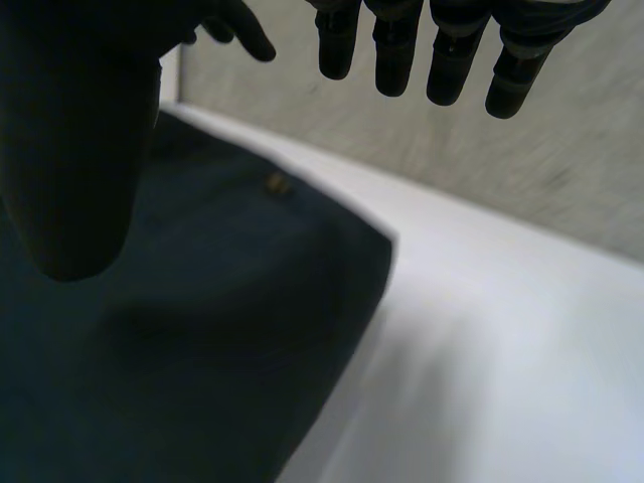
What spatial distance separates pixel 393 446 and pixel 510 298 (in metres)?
0.21

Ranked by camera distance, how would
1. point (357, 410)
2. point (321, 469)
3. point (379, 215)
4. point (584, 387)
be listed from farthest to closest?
point (379, 215) > point (584, 387) > point (357, 410) > point (321, 469)

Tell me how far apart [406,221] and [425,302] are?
17.4 cm

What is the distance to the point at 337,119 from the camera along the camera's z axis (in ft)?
2.30

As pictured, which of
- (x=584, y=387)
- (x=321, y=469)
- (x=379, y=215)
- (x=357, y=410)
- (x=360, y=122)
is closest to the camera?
(x=321, y=469)

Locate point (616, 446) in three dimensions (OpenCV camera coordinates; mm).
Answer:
(164, 115, 217)

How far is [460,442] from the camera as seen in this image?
200mm

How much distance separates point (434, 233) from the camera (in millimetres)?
454

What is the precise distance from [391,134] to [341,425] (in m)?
0.54

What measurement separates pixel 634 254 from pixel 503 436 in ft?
1.45

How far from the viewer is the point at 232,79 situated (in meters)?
0.81

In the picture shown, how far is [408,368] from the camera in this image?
0.792 ft

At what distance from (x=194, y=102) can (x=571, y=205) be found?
763 millimetres

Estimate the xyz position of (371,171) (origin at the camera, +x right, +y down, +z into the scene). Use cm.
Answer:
(9.0, -11.3, 67.1)

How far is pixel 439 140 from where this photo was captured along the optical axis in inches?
24.13

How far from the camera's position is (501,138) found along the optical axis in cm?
56.3

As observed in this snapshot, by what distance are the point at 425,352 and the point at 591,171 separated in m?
0.42

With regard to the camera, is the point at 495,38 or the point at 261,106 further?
the point at 261,106

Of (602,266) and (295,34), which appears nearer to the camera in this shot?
(602,266)

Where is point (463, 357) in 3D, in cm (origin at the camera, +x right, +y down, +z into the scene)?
(9.5, 7.9, 26.0)

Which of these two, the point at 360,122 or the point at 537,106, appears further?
the point at 360,122

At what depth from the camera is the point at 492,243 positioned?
1.531ft

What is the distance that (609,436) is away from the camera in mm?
222
